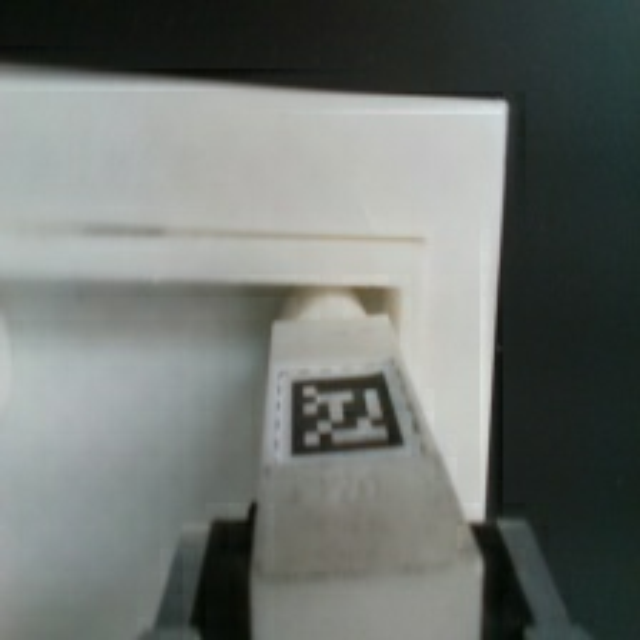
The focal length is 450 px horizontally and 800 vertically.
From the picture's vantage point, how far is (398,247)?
4.73 inches

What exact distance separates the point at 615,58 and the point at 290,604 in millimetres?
147

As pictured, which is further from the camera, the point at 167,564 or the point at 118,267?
the point at 167,564

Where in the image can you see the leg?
(350, 430)

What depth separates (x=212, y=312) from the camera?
14.7 centimetres

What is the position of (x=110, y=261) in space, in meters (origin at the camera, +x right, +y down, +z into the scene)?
(-0.055, -0.008, 0.116)

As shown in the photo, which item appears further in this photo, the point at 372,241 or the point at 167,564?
the point at 167,564

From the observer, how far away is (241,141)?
11.4 centimetres

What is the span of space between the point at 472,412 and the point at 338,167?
0.177 feet

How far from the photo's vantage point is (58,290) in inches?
5.62

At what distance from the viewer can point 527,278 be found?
0.506ft

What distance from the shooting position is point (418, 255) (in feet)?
0.396

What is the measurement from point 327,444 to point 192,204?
0.191 ft

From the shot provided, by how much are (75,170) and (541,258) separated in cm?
14.2

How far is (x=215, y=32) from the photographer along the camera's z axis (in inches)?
5.43

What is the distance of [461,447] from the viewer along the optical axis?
0.128m

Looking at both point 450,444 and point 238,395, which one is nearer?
point 450,444

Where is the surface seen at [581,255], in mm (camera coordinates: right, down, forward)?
(87, -11, 154)
